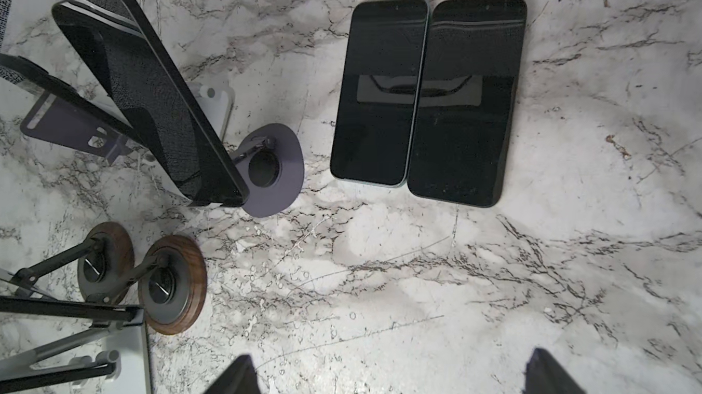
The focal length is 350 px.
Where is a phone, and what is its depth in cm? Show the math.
Pixel: (475, 27)
Edges: (420, 90), (513, 103)
Apparent size = sqrt((513 - 420)^2 + (103 - 90)^2) = 94 px
True size ≈ 7.0 cm
Distance from the camera = focal length * true size / apparent size = 350 * 7.0 / 94 = 26.1 cm
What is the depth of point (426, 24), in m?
0.278
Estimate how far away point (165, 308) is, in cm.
34.9
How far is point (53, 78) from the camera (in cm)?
22.3
